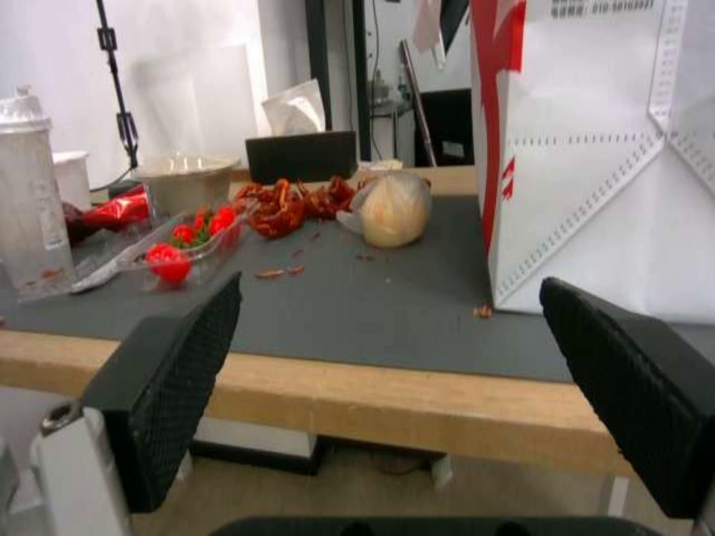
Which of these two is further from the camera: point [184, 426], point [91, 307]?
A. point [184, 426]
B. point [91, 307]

B

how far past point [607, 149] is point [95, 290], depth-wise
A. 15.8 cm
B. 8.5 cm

A

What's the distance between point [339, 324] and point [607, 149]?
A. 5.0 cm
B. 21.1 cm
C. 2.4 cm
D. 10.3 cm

B

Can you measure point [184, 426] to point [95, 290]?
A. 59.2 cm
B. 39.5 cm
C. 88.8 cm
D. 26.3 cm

B

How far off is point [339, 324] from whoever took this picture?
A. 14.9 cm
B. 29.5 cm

B

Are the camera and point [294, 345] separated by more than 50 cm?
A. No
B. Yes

A

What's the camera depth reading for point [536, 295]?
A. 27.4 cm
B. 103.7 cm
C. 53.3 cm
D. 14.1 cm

A

